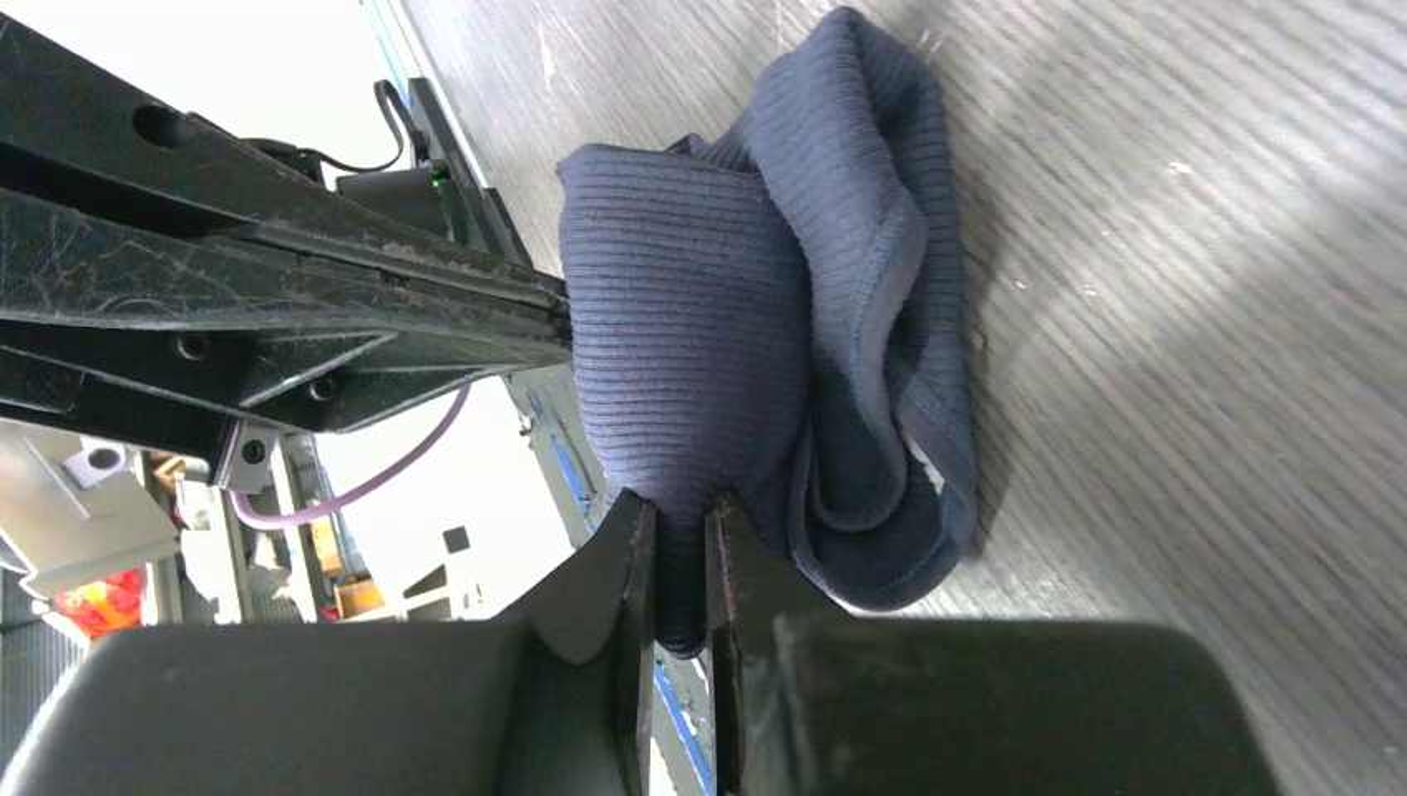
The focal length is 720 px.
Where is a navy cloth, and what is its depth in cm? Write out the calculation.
Pixel: (764, 249)
Edges: (574, 354), (961, 308)
Apparent size = sqrt((961 - 574)^2 + (354 - 308)^2) = 390 px
Physical size ≈ 6.7 cm
Distance from the camera = focal length * physical size / apparent size = 720 * 6.7 / 390 = 12.4 cm
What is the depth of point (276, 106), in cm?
61.4
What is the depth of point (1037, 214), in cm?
10.4
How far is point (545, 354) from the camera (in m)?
0.146
